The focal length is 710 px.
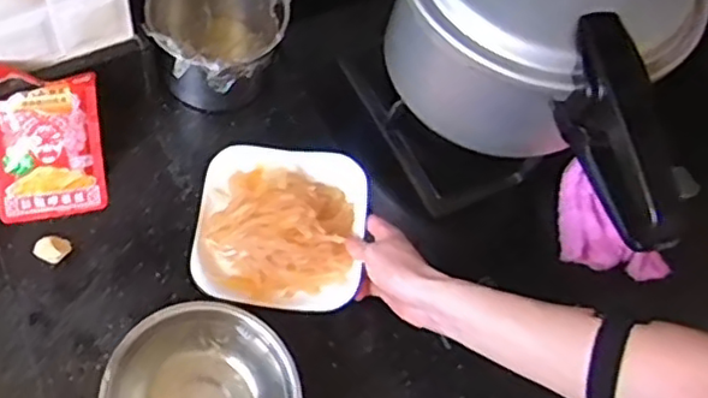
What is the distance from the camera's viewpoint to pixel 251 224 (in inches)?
28.09

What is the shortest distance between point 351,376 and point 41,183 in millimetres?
379

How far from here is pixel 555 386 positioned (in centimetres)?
58.7

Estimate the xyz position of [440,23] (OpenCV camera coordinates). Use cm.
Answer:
(7.0, -14.9, 62.1)

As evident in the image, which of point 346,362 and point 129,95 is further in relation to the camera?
point 129,95

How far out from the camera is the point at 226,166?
0.762 metres

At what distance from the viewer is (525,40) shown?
0.613m

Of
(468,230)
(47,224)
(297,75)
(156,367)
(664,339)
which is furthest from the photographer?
(468,230)

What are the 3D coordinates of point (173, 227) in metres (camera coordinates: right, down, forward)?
(-0.194, 0.031, 0.743)

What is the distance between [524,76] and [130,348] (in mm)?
415

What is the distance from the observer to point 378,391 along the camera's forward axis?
0.711 m

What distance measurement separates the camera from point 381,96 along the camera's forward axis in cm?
84.0

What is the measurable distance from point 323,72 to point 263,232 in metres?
0.228

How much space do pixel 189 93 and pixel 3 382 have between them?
0.373 m

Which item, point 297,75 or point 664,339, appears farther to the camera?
point 297,75

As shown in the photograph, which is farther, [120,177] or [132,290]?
[120,177]

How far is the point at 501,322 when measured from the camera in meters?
0.596

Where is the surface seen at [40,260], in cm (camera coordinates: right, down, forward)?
(-32.6, 6.4, 70.0)

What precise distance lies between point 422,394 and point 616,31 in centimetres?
37.2

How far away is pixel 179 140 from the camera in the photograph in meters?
0.800

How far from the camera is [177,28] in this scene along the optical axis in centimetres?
75.9

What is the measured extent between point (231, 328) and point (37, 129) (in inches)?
11.33

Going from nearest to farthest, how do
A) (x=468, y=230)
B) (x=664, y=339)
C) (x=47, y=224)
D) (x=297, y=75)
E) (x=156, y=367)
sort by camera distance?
(x=664, y=339), (x=156, y=367), (x=47, y=224), (x=297, y=75), (x=468, y=230)
